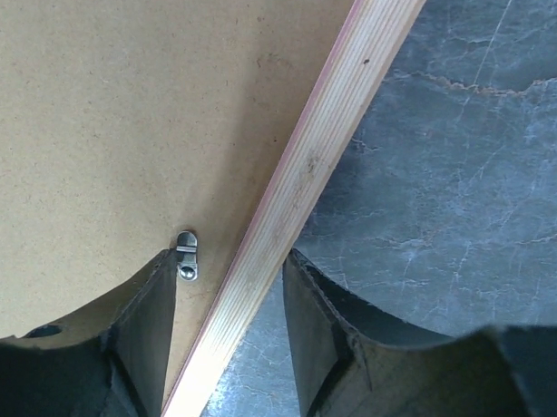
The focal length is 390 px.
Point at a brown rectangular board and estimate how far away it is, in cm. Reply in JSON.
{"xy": [384, 12], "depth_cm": 10.7}
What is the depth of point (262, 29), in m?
0.120
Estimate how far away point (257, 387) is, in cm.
19.4
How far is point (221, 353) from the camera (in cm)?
15.8
